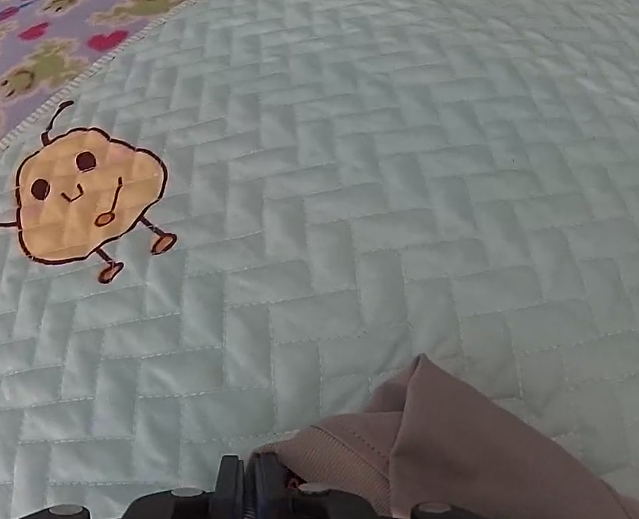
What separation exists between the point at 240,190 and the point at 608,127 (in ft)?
0.536

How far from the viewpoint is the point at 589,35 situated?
26.0 centimetres

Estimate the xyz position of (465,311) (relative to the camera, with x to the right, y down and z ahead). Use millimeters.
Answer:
(48, 16, 175)

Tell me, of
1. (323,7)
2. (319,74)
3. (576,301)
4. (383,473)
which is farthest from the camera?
(323,7)

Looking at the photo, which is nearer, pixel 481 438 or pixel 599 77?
pixel 481 438

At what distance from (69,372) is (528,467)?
0.156 m

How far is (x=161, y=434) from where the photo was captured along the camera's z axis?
164 millimetres

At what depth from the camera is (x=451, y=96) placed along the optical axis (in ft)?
0.788

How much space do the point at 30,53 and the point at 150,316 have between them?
303 mm

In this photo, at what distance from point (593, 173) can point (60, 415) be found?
22.2 cm

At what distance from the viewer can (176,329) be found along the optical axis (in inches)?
7.38

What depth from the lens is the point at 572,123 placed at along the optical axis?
220 mm

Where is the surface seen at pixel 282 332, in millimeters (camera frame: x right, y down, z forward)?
(-12, 24, 181)

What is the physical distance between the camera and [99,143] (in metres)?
0.262

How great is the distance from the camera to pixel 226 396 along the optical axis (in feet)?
0.557

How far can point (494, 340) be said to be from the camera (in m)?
0.167

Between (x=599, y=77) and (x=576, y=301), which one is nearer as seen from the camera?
(x=576, y=301)

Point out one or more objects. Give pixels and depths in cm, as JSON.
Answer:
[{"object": "mint quilted cover", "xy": [366, 141], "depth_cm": 22.9}]
